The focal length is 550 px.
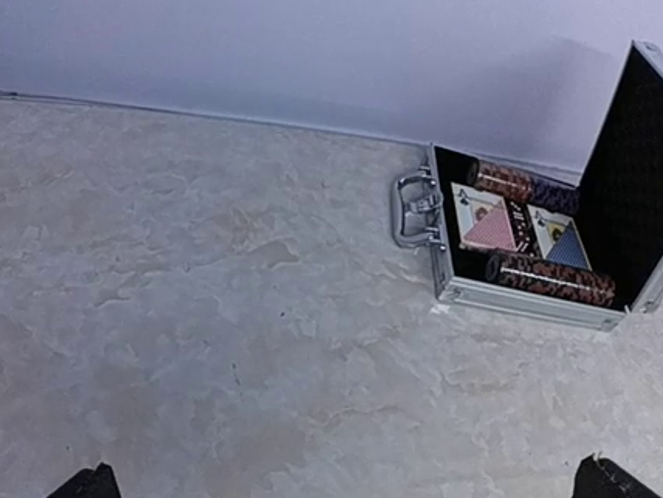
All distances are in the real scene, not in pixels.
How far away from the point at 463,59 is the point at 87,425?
1.746 feet

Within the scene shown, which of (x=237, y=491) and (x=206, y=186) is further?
(x=206, y=186)

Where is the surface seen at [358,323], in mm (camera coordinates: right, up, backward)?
(22, -61, -449)

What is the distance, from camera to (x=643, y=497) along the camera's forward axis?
0.236 feet

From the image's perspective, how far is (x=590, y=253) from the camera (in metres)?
0.562

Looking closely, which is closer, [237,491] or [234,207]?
[237,491]

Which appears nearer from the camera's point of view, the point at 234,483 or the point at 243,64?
the point at 234,483

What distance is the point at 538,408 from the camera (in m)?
0.434

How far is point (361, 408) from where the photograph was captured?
15.55 inches

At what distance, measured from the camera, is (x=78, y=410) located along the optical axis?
1.094 ft

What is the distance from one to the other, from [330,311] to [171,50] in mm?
325

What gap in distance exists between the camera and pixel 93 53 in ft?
1.735

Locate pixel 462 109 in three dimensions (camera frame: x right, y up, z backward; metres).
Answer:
(0.162, 0.172, -0.649)

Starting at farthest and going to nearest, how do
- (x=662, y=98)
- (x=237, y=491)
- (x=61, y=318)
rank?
(x=662, y=98) > (x=61, y=318) > (x=237, y=491)

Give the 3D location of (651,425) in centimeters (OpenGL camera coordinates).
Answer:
(30.8, -17.3, -44.9)

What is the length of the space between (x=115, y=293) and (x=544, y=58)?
1.766ft

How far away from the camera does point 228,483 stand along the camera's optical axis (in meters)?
0.330

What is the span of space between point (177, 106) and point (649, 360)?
0.595 metres

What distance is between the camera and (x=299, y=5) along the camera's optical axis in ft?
1.715

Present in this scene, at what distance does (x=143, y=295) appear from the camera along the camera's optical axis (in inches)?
16.18

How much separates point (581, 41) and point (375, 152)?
293 millimetres

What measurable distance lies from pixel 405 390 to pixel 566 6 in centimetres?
46.2

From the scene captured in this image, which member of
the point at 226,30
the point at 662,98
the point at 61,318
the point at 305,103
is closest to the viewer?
the point at 61,318
